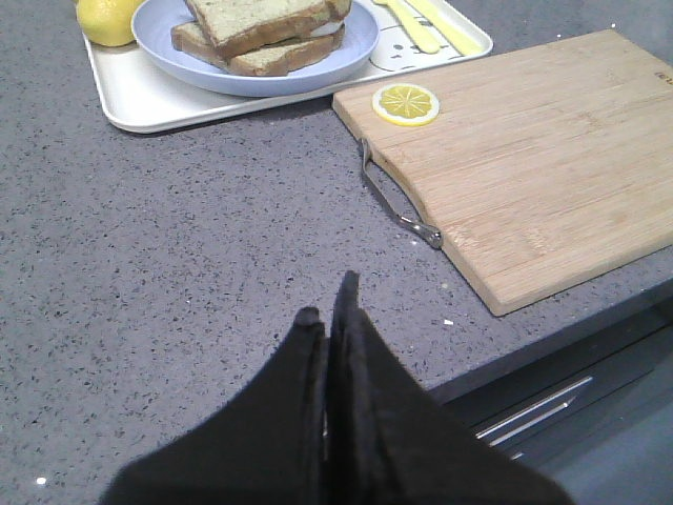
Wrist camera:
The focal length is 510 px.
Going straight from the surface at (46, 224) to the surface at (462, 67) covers 37.2cm.
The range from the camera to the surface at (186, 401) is 27.4cm.
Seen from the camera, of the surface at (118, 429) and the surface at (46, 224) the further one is the surface at (46, 224).
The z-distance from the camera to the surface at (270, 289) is 32.4cm.
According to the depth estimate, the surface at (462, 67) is 48.6cm from the camera.
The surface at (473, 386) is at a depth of 31.2cm.
